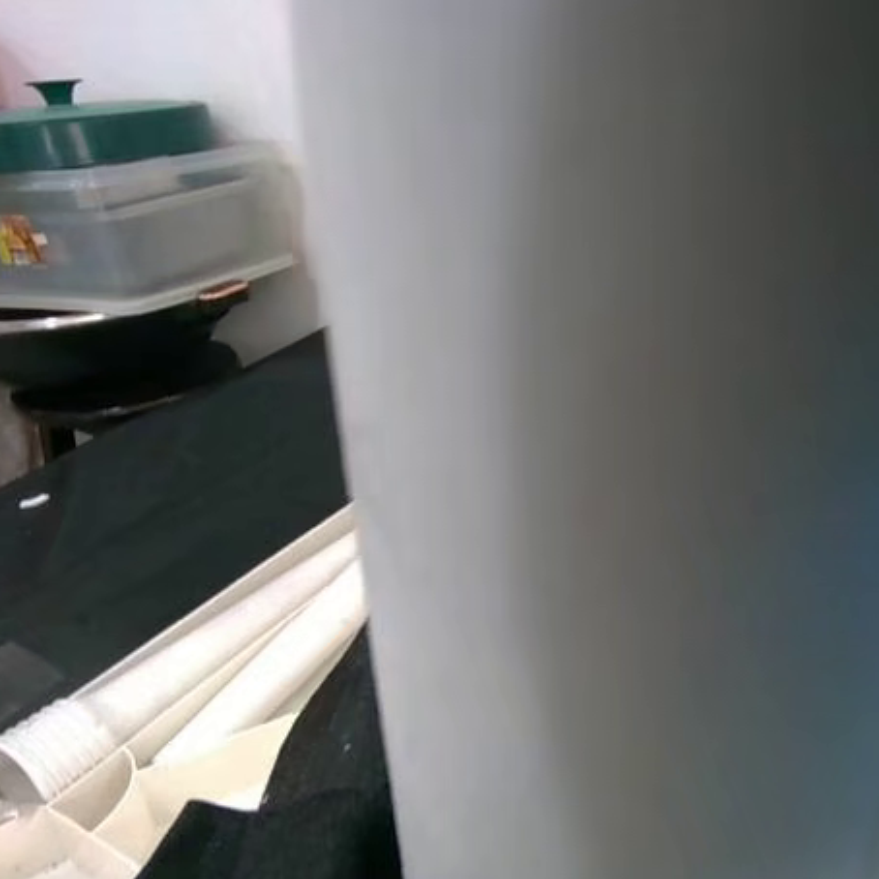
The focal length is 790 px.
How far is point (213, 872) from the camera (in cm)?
6.2
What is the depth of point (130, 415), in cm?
78.3
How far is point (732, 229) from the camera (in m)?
0.044
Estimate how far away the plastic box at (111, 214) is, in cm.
61.4
